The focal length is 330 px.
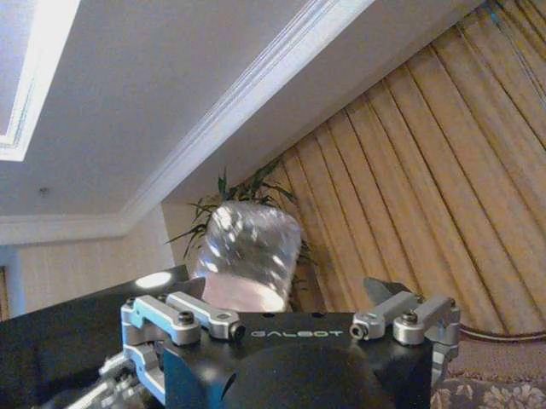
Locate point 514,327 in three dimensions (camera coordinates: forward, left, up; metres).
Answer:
(1.810, -1.345, -0.665)

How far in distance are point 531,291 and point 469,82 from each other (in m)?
1.216

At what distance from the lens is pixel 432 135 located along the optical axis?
2.077 metres

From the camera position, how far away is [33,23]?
1480 mm

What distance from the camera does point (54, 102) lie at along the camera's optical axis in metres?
1.788

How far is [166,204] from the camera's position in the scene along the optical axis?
294.9 centimetres

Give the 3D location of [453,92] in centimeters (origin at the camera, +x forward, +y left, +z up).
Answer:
(198.9, -110.7, 68.8)

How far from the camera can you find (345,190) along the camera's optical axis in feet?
8.276

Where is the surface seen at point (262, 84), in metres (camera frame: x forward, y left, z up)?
(1.991, 0.041, 0.730)

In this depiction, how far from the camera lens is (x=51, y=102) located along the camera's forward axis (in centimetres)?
178.5

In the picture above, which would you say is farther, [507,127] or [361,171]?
[361,171]

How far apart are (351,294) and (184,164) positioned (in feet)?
5.300

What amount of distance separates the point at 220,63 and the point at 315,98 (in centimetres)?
63.7

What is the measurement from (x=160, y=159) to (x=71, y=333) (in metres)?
1.381

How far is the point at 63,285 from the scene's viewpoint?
2827mm

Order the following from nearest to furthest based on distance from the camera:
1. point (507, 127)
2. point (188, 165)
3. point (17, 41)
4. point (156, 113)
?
point (17, 41), point (507, 127), point (156, 113), point (188, 165)

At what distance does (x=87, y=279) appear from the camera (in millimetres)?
2966

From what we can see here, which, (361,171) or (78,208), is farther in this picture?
(78,208)

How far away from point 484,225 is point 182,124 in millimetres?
2018

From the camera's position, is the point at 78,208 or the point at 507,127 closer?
the point at 507,127

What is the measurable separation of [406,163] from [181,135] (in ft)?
5.249

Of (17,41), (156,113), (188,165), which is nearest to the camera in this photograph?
(17,41)

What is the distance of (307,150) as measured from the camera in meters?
2.764
